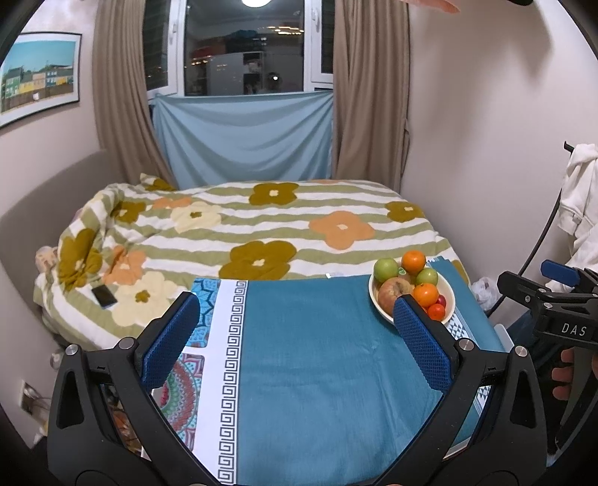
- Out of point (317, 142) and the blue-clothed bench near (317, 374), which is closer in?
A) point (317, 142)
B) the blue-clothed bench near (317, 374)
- B
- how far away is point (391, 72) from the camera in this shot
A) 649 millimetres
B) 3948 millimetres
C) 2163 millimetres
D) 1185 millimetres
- D
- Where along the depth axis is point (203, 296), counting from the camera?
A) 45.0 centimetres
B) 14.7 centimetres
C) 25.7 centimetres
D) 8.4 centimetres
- A
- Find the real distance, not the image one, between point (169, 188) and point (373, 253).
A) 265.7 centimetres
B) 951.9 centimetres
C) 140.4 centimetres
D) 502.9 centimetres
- C
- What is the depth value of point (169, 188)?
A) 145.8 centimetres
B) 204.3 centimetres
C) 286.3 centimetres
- A
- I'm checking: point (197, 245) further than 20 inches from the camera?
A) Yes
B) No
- A
